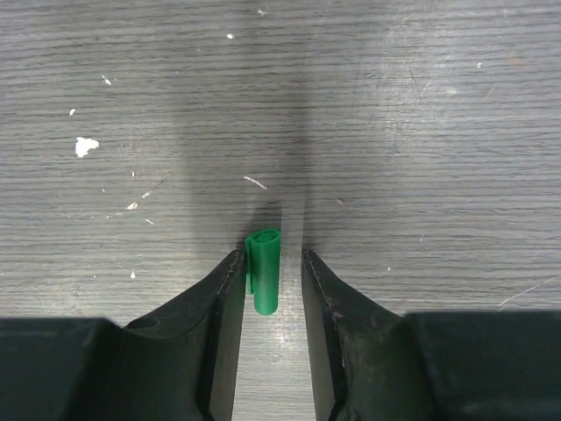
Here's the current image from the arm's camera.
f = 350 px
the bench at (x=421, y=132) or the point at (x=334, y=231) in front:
the bench at (x=421, y=132)
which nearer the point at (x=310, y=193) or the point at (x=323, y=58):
the point at (x=323, y=58)
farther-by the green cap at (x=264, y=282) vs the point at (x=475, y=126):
3 centimetres
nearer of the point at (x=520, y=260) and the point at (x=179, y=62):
the point at (x=179, y=62)
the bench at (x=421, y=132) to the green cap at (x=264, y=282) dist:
8 centimetres
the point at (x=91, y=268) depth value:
16 centimetres
